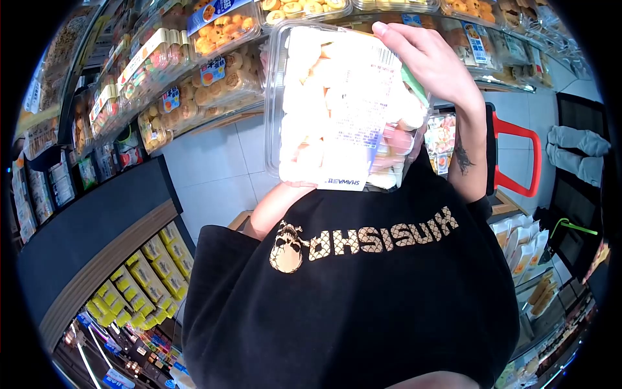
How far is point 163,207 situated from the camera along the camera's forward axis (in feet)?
4.900

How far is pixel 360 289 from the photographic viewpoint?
0.564 feet

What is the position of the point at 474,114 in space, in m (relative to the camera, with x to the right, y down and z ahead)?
(0.164, -0.085, 0.139)

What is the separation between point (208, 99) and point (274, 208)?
496 mm

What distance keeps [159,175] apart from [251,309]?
6.179ft

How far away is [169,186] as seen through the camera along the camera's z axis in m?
1.562

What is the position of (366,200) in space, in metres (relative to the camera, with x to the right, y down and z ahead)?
(0.073, 0.003, 0.267)

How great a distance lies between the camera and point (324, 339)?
139 mm

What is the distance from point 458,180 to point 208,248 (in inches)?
14.87

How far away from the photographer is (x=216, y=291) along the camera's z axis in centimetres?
20.2

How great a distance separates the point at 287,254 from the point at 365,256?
0.284 feet

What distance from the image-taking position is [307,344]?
13.6 cm

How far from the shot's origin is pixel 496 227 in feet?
2.077

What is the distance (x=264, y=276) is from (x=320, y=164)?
14.3 centimetres

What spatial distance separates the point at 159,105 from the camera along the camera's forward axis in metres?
0.571

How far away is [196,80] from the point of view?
50.3 cm

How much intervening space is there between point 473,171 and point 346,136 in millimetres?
186

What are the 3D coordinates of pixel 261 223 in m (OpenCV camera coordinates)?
(-0.087, 0.043, 0.324)
